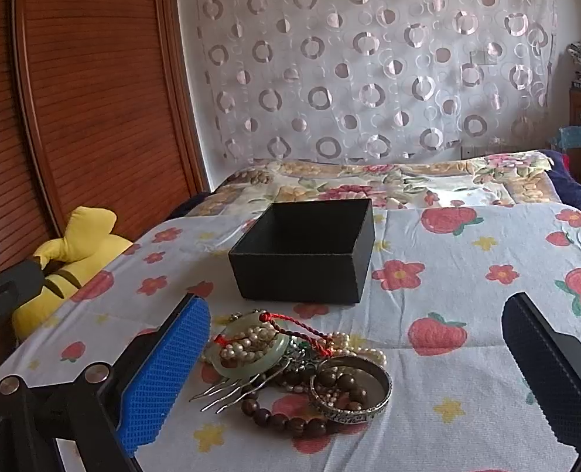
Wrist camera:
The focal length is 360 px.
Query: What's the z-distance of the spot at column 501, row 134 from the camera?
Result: Roughly 6.0 feet.
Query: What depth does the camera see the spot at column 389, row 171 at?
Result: Roughly 4.7 feet.
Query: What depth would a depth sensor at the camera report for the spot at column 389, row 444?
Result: Roughly 0.7 feet.
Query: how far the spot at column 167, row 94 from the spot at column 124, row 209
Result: Roughly 1.7 feet.
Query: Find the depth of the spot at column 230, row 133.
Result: Roughly 7.8 feet.
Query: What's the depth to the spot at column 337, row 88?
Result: Roughly 6.7 feet.
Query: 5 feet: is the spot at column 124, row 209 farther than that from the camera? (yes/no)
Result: No.
